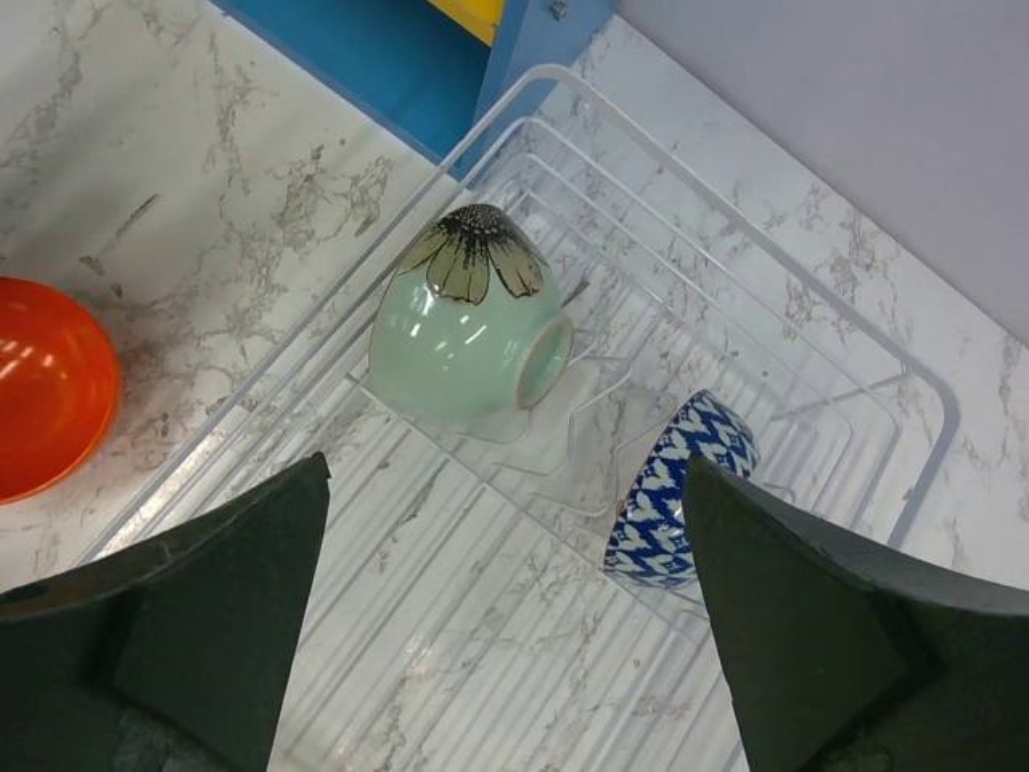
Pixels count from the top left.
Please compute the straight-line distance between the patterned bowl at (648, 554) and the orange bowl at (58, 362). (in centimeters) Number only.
32.3
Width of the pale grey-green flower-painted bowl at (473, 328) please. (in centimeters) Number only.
10.5
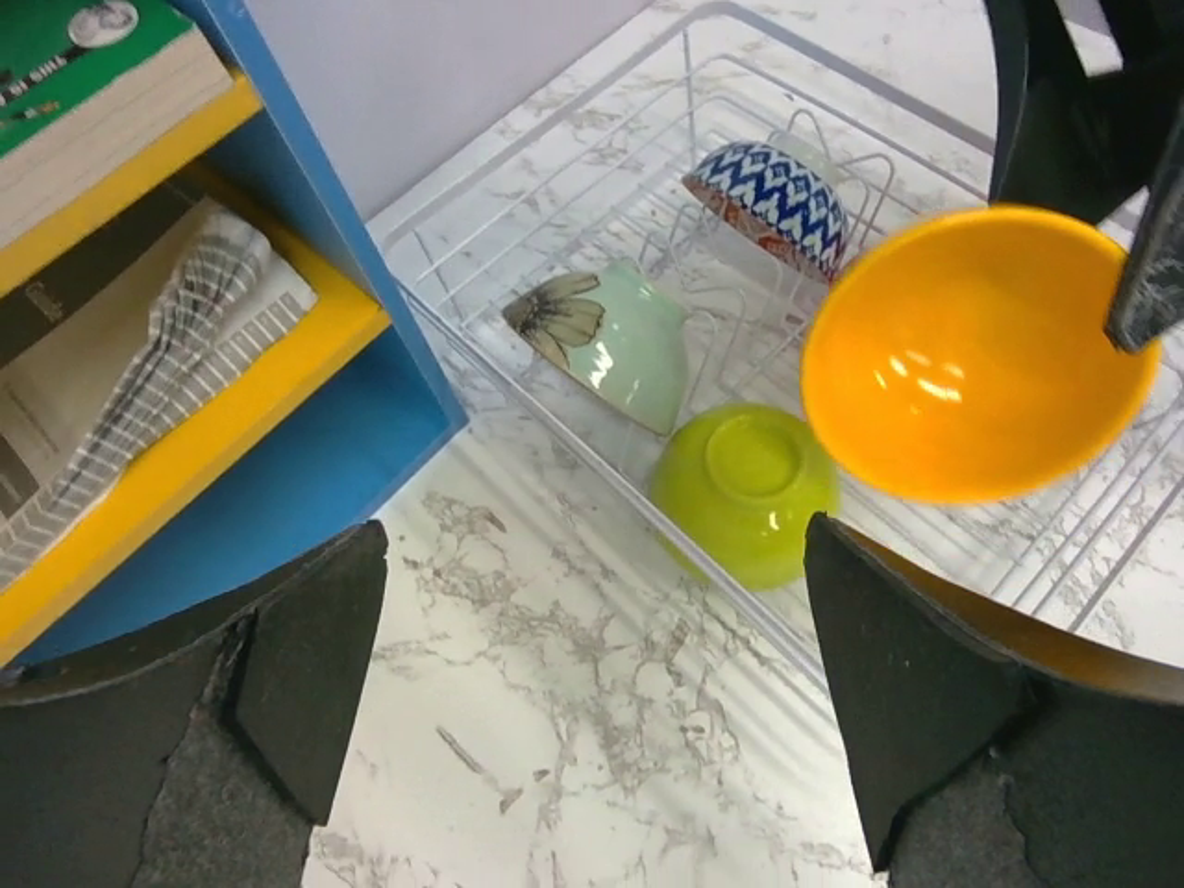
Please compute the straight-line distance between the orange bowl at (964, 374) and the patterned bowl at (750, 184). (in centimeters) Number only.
18.3
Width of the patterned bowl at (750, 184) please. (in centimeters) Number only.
5.3
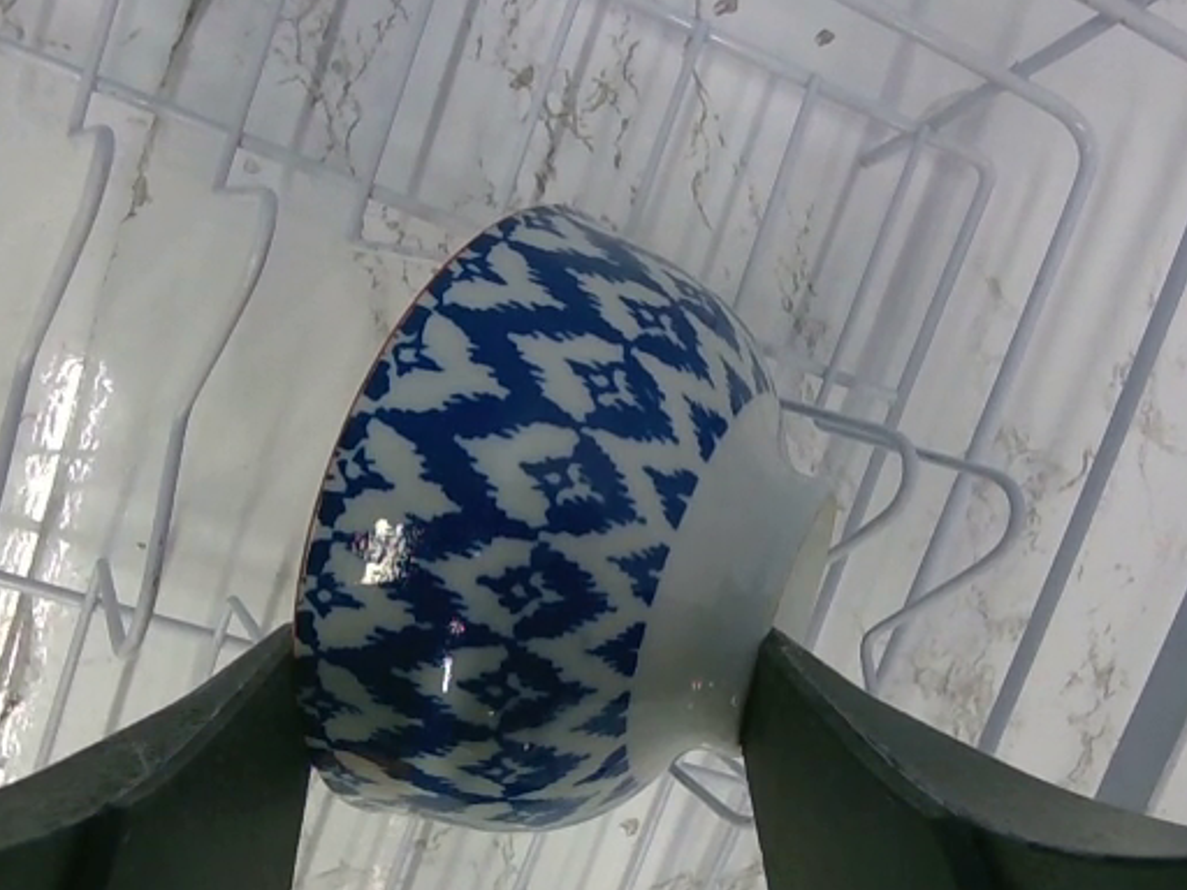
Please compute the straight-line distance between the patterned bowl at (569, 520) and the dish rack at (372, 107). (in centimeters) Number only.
15.2
